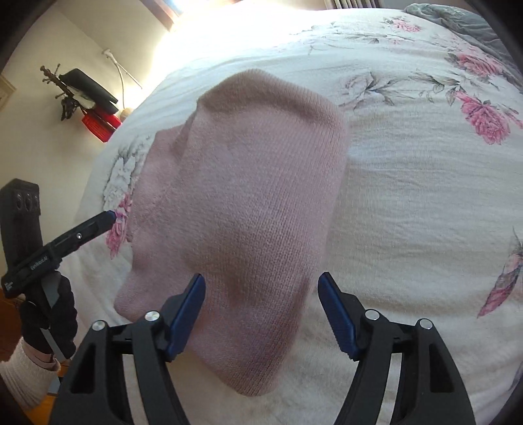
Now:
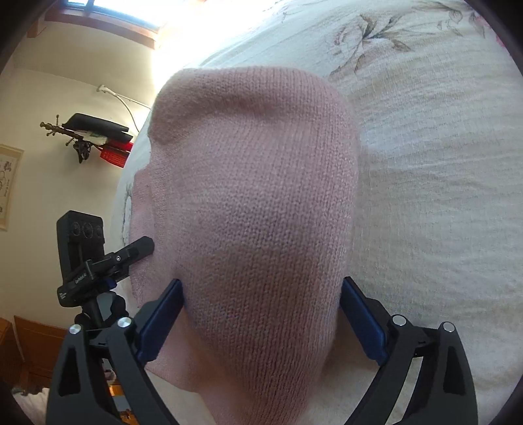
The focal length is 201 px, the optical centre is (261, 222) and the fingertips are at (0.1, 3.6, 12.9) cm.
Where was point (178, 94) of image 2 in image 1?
[249, 82]
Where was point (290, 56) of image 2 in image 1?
[309, 84]
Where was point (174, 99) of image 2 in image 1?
[245, 84]
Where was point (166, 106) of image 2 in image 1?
[236, 85]
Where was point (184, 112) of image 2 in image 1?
[249, 95]
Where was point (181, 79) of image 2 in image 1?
[253, 73]
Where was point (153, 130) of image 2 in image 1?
[209, 98]
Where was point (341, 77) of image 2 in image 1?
[343, 110]
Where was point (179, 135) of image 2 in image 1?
[235, 109]
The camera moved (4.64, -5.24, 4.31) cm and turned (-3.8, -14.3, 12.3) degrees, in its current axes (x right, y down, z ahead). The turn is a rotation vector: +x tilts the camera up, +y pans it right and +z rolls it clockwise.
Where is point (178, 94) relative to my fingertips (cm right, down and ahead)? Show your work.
Same point in image 1: (249, 82)
Lens distortion: too large to triangulate
Depth by eye ≈ 11.5 cm
Right of the camera ≈ -6.0 cm
Down from the camera ≈ -9.3 cm
From the fingertips = (right, down, depth) - fingertips = (-6.0, -9.3, 11.5) - (0.1, 3.6, 12.9) = (-6.1, -12.9, -1.4) cm
Is that point where the fingertips would close? no
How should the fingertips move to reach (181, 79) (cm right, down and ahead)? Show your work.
Same point in image 1: (253, 73)
Lens distortion: too large to triangulate
Depth by eye ≈ 11.0 cm
Right of the camera ≈ -5.8 cm
Down from the camera ≈ -10.3 cm
From the fingertips = (right, down, depth) - fingertips = (-5.8, -10.3, 11.0) - (0.1, 3.6, 12.9) = (-5.9, -13.9, -1.9) cm
Is that point where the fingertips would close? no
